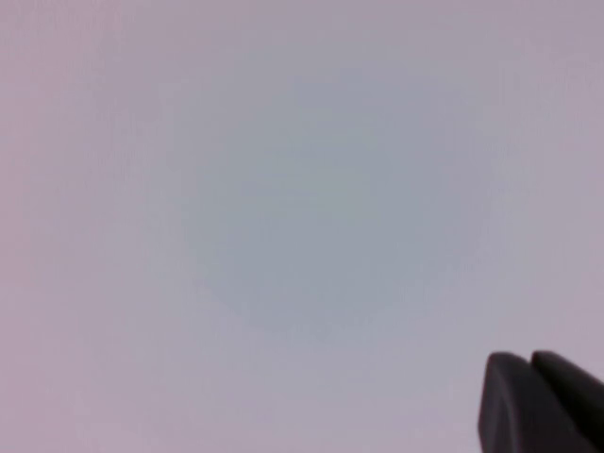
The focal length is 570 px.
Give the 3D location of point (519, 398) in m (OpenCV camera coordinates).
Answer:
(0.036, 0.026, 0.092)

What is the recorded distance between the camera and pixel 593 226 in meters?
0.36

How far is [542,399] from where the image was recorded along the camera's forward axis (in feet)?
0.30

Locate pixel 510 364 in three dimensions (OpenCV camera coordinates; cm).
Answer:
(3.9, 2.4, 10.5)

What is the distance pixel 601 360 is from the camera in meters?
0.36

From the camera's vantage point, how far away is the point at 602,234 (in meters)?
0.36

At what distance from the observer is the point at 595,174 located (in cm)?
36.5

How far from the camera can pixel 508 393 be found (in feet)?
0.31

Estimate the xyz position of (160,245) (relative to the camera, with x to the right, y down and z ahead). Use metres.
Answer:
(-0.096, 0.009, 0.410)

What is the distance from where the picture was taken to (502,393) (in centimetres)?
9.9

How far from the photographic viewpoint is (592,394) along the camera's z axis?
0.09 metres

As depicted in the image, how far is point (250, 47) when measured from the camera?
39.2 cm
